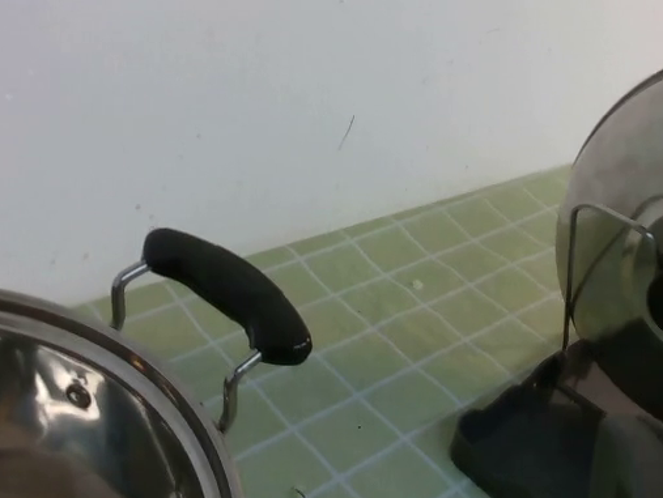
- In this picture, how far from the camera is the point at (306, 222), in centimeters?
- 62.6 cm
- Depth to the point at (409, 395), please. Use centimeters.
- 50.5 cm
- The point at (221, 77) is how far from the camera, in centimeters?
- 49.8 cm
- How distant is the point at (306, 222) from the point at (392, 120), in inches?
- 4.2 in
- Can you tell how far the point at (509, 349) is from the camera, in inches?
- 21.8 in
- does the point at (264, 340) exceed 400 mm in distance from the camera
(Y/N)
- N
